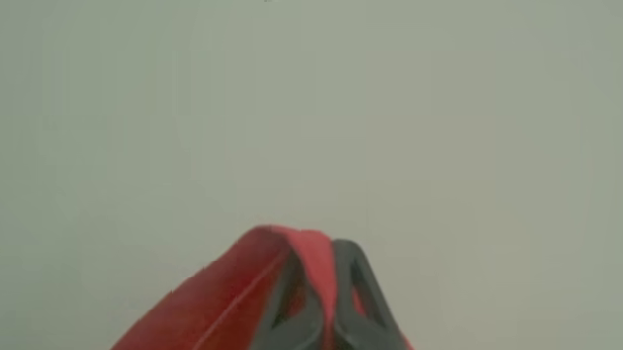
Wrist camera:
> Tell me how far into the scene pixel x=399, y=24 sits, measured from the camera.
approximately 26.6 cm
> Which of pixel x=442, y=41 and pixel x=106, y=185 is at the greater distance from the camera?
pixel x=442, y=41
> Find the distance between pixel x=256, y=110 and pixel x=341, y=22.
approximately 6.1 cm
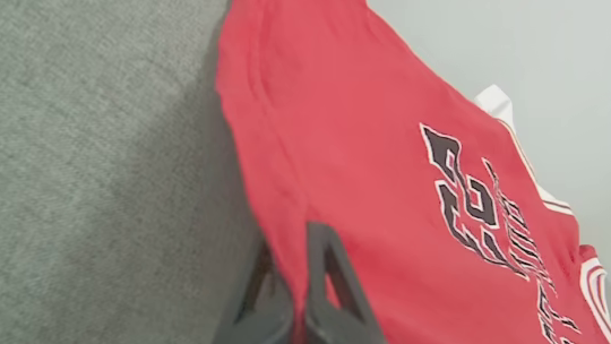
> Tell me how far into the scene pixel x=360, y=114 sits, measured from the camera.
approximately 26.7 cm
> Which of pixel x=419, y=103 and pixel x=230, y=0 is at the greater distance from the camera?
pixel x=419, y=103
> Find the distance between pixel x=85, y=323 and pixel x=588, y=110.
approximately 70.4 cm
